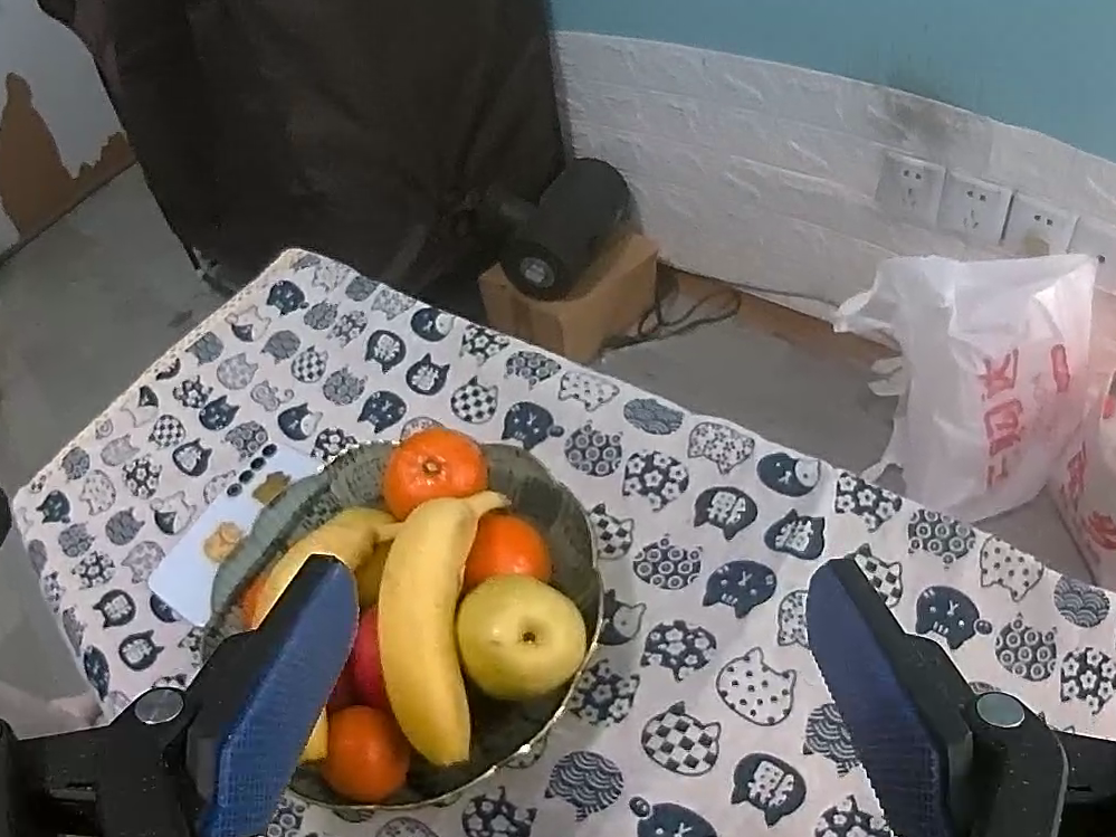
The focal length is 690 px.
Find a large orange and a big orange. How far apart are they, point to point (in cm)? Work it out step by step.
Large orange: pixel (435, 460), depth: about 39.1 cm
Big orange: pixel (509, 547), depth: about 36.6 cm
Difference in the image plane: about 6.4 cm
Depth difference = 39.1 - 36.6 = 2.5 cm
Distance = sqrt(difference in the image plane^2 + depth difference^2) = sqrt(6.4^2 + 2.5^2) = 6.9 cm
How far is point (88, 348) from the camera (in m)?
1.331
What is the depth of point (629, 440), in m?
0.448
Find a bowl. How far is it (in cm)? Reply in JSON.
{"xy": [503, 729], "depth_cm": 30.4}
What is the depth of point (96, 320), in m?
1.402
